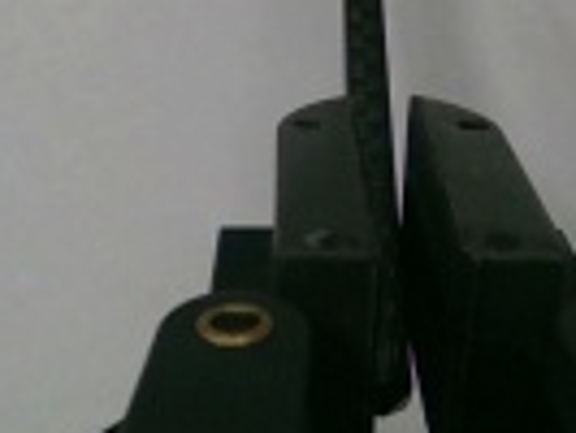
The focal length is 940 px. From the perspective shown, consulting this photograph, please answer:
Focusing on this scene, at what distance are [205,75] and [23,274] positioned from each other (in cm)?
4.5

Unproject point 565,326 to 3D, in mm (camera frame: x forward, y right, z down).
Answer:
(69, 20, 8)

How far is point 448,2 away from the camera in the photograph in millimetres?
164

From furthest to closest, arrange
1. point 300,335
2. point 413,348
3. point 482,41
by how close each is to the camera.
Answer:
point 482,41 > point 413,348 > point 300,335

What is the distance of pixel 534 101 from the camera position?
6.04 inches

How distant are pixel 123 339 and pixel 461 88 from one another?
0.223 feet

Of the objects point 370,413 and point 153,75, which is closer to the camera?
point 370,413

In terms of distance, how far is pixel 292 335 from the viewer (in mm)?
68

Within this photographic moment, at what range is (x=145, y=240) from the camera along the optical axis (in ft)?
0.50

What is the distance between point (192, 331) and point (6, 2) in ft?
0.42

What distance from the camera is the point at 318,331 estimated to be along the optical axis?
0.246ft

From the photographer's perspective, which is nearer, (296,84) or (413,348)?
(413,348)

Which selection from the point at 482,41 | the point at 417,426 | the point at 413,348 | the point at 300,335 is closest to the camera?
the point at 300,335

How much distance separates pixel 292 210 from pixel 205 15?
0.324ft

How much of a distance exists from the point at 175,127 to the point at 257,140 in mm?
15

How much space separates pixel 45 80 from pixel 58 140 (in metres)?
0.01

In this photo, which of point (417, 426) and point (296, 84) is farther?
point (296, 84)

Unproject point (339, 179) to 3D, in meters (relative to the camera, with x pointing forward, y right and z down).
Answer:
(0.085, 0.005, -0.003)

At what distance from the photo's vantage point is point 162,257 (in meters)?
0.15

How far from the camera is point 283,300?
74mm

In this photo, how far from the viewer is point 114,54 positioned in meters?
0.17

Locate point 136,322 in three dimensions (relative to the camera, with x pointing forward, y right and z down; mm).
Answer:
(148, -23, 16)

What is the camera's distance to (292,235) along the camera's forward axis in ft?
0.25
